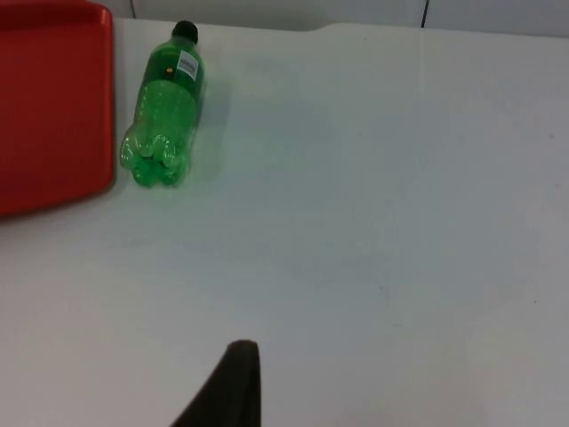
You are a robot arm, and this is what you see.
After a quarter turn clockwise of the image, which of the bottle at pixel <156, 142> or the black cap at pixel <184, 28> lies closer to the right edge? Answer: The black cap.
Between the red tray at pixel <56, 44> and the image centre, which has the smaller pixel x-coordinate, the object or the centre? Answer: The object.
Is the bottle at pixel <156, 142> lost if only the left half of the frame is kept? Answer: No.
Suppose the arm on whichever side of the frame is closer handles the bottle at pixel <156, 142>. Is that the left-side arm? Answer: Yes.
